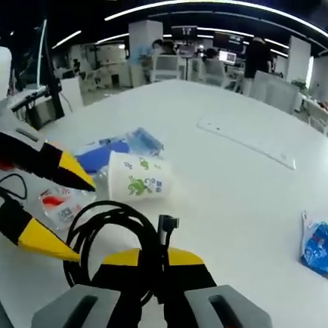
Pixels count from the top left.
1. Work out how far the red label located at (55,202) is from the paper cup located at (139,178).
about 11.2 centimetres
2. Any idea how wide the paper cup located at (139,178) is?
about 8.1 centimetres
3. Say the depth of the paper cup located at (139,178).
about 19.9 centimetres
